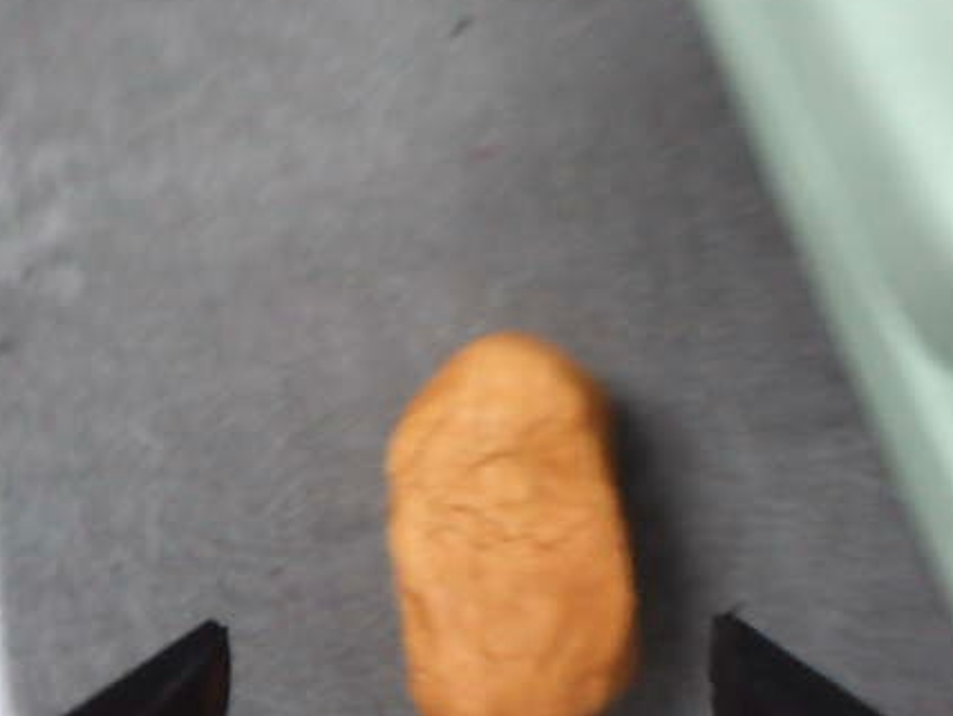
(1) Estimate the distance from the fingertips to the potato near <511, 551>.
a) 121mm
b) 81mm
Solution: b
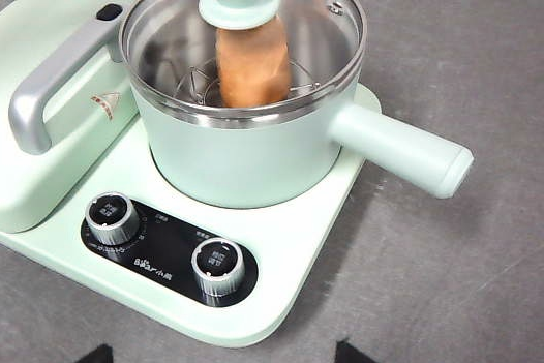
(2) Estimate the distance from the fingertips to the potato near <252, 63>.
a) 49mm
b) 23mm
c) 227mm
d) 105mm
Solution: c
